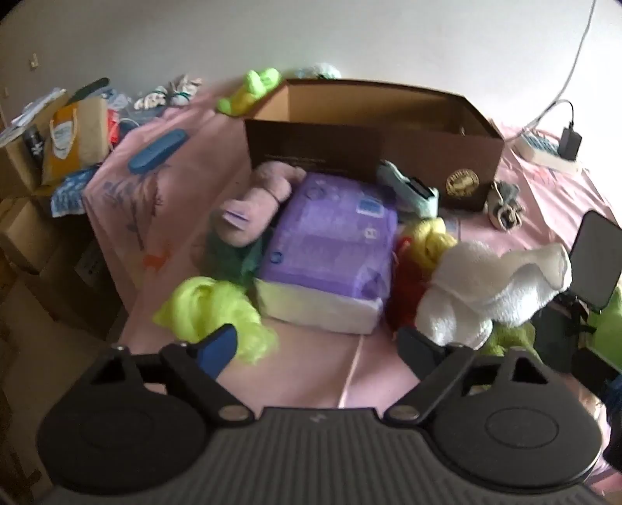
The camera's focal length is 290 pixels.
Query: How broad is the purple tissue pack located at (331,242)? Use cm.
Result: 10.2 centimeters
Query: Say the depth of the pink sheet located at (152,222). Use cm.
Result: 40.8 centimeters
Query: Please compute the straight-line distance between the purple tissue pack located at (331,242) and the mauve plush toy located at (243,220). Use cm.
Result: 7.5 centimeters
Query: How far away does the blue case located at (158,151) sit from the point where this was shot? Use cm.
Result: 49.1 centimeters
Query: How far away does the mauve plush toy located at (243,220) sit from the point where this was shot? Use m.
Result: 0.228 meters
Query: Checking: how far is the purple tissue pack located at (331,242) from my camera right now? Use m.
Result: 0.236 meters
